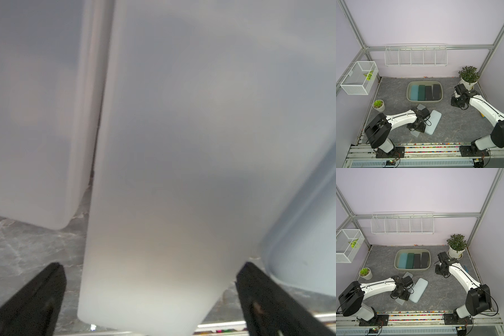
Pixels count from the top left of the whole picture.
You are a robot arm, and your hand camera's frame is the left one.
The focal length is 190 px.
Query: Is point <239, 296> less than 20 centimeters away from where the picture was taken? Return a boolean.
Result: True
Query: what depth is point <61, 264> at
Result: Approx. 12.1 centimeters.
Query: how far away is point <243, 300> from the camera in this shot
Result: Approx. 9.5 centimeters.
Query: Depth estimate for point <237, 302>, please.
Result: Approx. 14.5 centimeters.
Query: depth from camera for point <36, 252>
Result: Approx. 11.6 centimeters.
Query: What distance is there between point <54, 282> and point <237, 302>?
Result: Approx. 12.7 centimeters.
